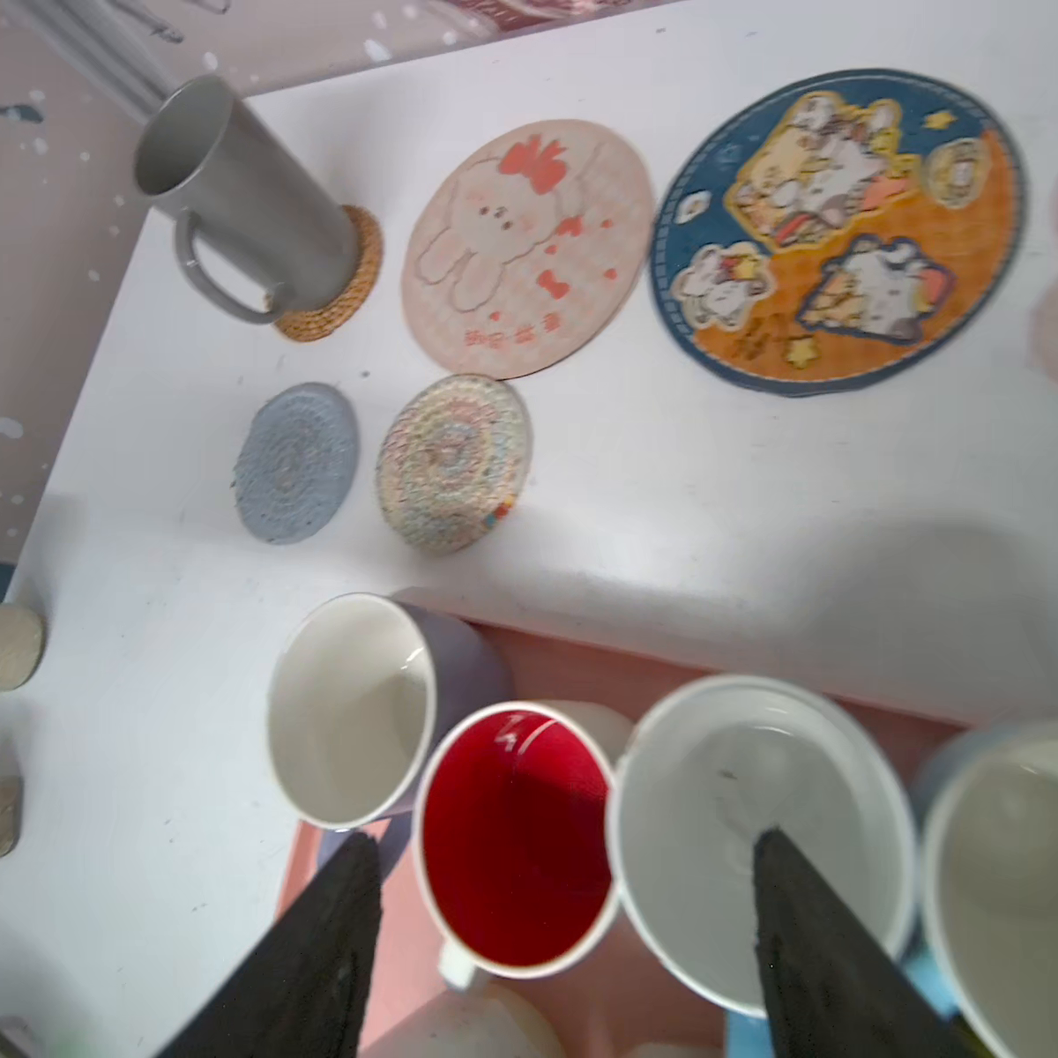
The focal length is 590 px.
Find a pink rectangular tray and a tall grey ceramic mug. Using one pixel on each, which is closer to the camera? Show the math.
Pink rectangular tray: at (617, 1004), depth ~ 25.9 cm
Tall grey ceramic mug: at (218, 174), depth ~ 33.7 cm
Depths: 25.9 < 33.7
Closer to the camera: pink rectangular tray
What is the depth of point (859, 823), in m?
0.169
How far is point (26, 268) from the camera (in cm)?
54.8
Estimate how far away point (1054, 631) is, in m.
0.239
